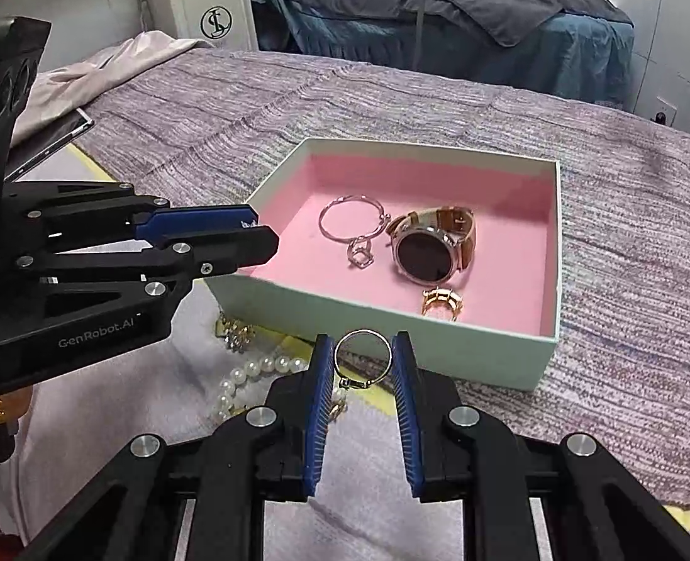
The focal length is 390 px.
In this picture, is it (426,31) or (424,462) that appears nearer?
(424,462)

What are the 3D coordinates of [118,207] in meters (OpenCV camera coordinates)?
(-0.103, -0.030, 0.151)

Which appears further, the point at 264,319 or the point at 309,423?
the point at 264,319

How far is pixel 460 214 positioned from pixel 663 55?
4.115 feet

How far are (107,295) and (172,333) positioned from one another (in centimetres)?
14.5

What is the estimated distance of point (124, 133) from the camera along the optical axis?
1.461 feet

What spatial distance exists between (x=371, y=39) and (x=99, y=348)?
1.18 m

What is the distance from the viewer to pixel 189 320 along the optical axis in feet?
0.81

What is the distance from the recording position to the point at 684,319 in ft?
0.56

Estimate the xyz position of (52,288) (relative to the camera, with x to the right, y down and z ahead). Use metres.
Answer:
(-0.091, 0.005, 0.095)

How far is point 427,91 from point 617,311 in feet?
1.16

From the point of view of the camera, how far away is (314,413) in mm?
86

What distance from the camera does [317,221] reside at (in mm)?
298

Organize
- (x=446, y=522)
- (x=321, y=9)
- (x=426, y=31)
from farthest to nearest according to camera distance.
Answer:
1. (x=321, y=9)
2. (x=426, y=31)
3. (x=446, y=522)

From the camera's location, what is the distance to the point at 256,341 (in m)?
0.23

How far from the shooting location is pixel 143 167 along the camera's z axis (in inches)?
14.21

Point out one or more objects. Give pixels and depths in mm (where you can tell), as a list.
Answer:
- massage bed (429, 11): 719 mm
- pearl bracelet (247, 377)
- gold ring (443, 298)
- watch (433, 251): 221 mm
- small silver charm (360, 253): 268 mm
- silver ring (363, 355)

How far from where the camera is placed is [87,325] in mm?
93
